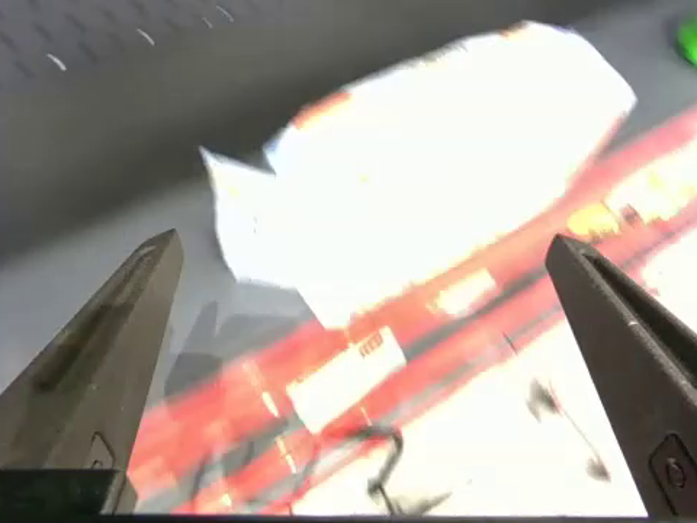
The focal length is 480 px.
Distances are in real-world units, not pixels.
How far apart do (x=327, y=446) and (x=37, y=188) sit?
0.899 feet

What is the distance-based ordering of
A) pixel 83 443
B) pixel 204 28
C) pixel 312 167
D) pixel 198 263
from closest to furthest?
1. pixel 83 443
2. pixel 312 167
3. pixel 198 263
4. pixel 204 28

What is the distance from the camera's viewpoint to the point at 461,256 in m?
0.360

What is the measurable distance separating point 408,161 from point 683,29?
43.5 cm

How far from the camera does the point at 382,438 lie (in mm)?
311

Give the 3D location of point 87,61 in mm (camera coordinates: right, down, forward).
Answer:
(-226, -173, 406)

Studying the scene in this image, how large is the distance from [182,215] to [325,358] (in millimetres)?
142

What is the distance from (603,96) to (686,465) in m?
0.279

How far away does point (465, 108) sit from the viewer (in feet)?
0.903

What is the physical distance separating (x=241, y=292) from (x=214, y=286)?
0.060ft

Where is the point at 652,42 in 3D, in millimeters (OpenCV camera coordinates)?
(299, -215, 485)

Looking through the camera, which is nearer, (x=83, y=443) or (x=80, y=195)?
(x=83, y=443)

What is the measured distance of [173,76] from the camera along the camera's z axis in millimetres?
409

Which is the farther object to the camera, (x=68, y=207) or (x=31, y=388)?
(x=68, y=207)

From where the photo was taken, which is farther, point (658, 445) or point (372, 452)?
point (372, 452)

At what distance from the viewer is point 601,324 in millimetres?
105

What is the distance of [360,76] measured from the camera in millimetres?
434

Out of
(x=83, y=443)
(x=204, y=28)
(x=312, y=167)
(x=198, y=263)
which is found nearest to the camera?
(x=83, y=443)

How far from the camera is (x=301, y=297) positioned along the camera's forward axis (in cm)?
31.6

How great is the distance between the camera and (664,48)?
482 millimetres

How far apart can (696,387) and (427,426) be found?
0.820 feet

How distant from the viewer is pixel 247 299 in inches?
12.10

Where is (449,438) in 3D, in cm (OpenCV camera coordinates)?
(6.8, 12.0, 32.4)
